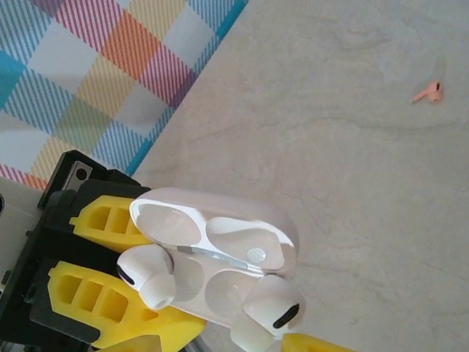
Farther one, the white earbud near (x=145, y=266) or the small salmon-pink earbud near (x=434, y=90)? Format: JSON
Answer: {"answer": "small salmon-pink earbud"}
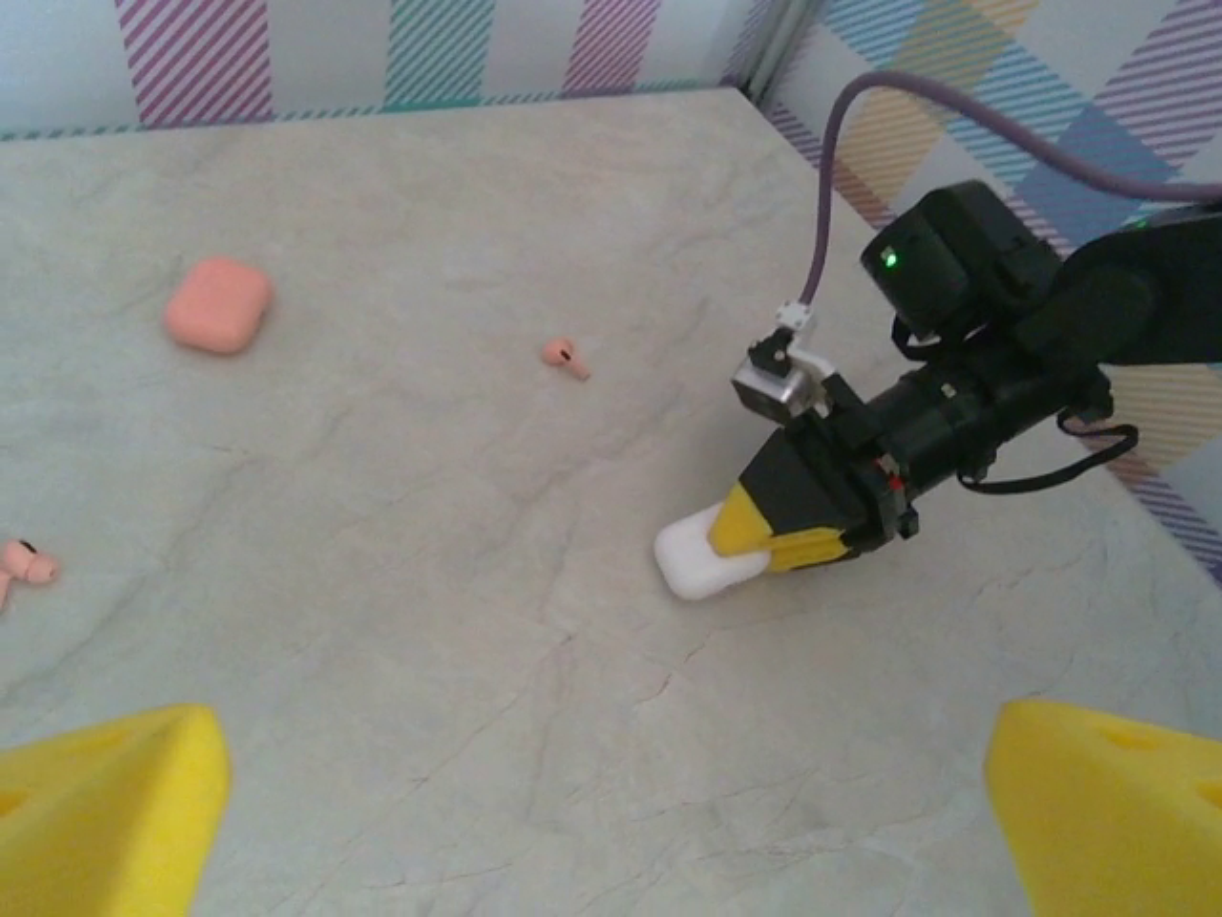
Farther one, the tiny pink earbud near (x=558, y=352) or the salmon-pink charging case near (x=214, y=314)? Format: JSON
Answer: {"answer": "tiny pink earbud"}
